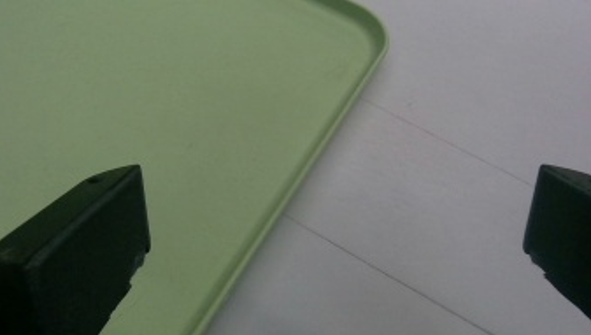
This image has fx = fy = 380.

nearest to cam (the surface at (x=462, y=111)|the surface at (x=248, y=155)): the surface at (x=248, y=155)
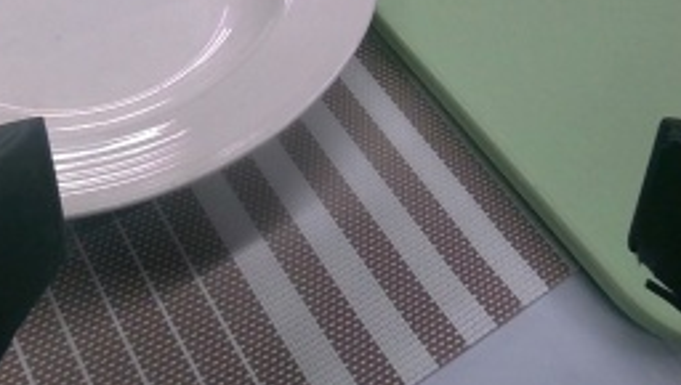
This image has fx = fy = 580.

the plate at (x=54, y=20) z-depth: 20.0 centimetres
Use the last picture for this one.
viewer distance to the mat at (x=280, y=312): 16.9 centimetres
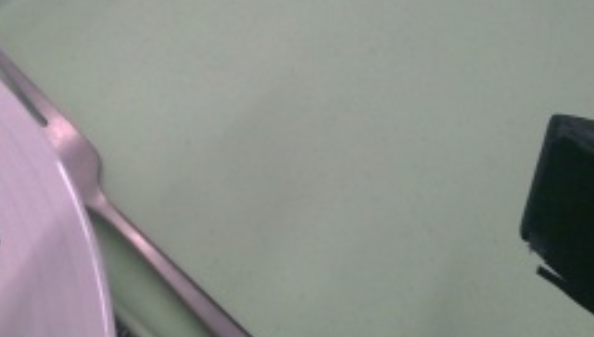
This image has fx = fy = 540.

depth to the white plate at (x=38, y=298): 11.2 centimetres
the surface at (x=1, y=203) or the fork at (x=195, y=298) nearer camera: the surface at (x=1, y=203)
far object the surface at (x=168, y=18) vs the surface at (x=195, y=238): the surface at (x=168, y=18)
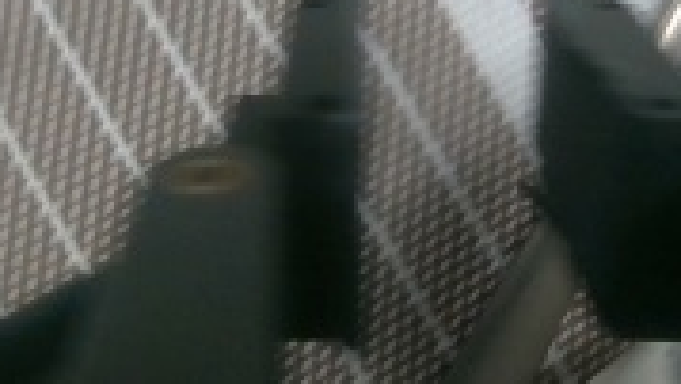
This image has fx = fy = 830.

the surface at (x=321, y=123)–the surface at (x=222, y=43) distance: 4.0 centimetres
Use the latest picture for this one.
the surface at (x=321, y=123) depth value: 8.3 centimetres
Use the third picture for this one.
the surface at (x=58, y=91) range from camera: 16.3 centimetres
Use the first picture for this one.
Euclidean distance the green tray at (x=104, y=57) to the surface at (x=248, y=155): 11.3 centimetres
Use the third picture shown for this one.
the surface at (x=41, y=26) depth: 16.9 centimetres
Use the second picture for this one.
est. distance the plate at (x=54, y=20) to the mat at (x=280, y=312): 13.2 centimetres
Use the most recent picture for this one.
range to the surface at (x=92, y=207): 11.6 centimetres
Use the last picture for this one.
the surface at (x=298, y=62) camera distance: 9.2 centimetres
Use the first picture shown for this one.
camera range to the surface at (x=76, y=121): 21.3 centimetres
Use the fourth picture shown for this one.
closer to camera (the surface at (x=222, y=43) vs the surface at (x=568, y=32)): the surface at (x=568, y=32)
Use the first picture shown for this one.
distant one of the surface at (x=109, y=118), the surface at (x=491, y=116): the surface at (x=491, y=116)
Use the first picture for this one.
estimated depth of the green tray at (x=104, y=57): 23.7 centimetres
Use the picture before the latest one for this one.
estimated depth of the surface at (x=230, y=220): 16.3 centimetres
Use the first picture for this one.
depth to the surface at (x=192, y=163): 21.1 centimetres
